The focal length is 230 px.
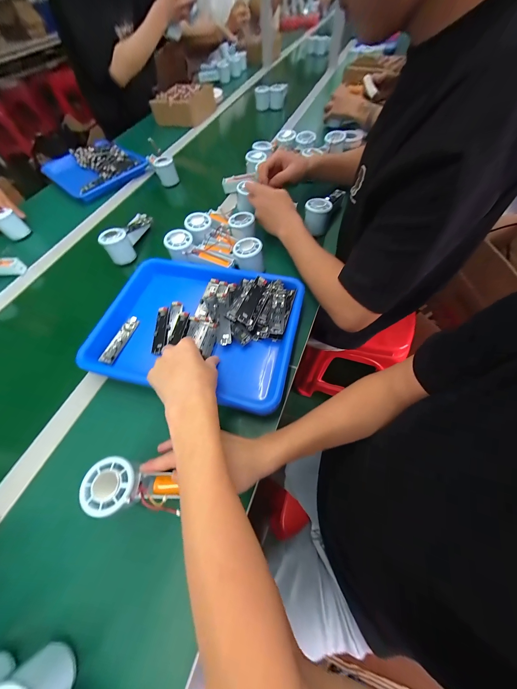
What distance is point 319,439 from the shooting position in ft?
0.96

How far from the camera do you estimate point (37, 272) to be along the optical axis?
56.9 cm

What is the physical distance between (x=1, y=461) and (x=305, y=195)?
1.08 m

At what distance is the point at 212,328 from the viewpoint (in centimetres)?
39.4

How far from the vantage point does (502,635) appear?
8.87 inches

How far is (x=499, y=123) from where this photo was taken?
210 mm

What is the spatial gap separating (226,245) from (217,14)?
1852 mm

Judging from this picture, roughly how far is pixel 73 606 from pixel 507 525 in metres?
0.53

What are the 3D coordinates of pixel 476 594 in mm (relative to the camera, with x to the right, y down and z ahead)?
(240, 276, 251)

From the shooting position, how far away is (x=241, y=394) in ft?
1.09

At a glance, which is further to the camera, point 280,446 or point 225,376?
point 225,376

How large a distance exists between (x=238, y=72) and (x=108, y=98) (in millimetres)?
688

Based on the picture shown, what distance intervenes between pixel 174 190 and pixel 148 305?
518 mm

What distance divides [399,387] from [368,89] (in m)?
1.09

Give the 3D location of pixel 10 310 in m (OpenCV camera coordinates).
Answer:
(-0.651, -0.091, 0.599)

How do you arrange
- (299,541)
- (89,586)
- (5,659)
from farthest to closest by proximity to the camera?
1. (299,541)
2. (89,586)
3. (5,659)

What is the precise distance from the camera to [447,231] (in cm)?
25.9

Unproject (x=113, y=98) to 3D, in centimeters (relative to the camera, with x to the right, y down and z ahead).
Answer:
(-64.0, -108.7, 100.7)

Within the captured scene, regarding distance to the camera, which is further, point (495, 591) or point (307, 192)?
point (307, 192)

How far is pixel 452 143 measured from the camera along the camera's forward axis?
223 millimetres

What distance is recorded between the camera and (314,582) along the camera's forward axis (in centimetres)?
37.5

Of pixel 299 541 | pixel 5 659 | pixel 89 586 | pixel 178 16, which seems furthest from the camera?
pixel 178 16

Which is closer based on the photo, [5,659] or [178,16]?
[5,659]
